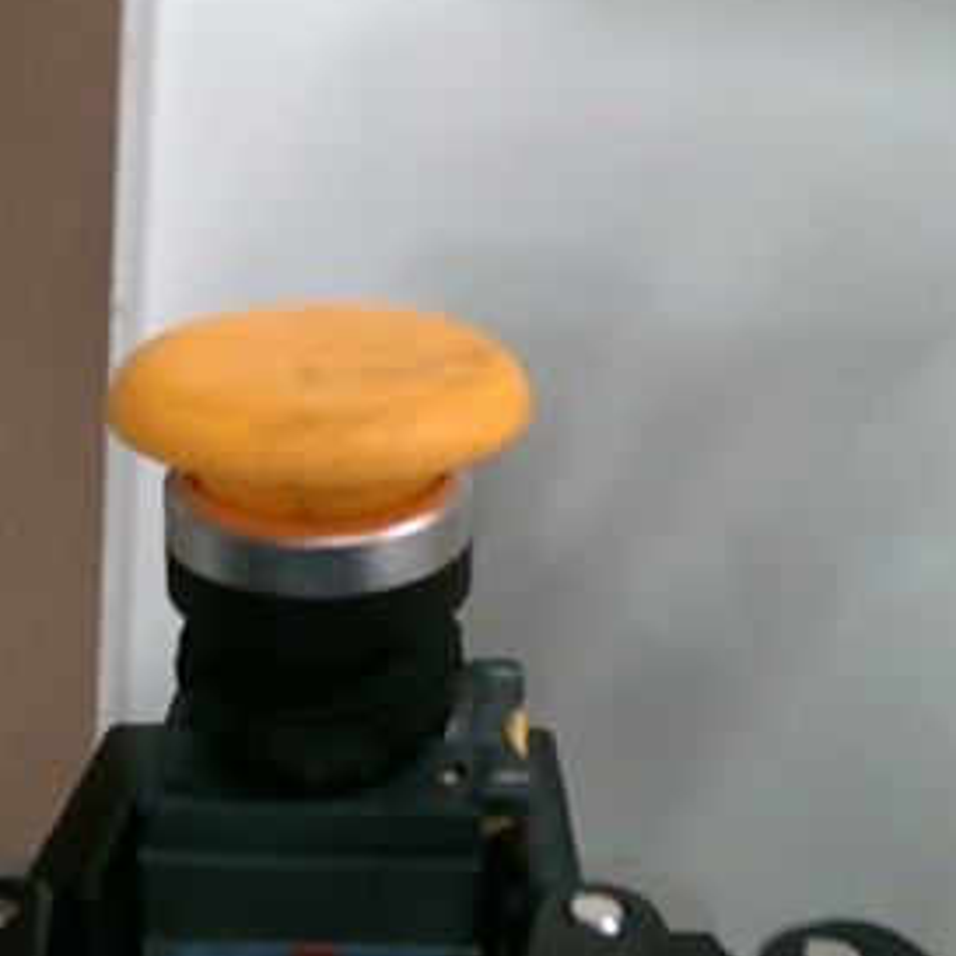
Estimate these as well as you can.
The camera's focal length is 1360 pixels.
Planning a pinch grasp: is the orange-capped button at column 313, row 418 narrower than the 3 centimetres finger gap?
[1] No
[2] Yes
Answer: 1
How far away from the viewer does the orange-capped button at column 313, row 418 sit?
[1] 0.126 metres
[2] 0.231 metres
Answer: 1
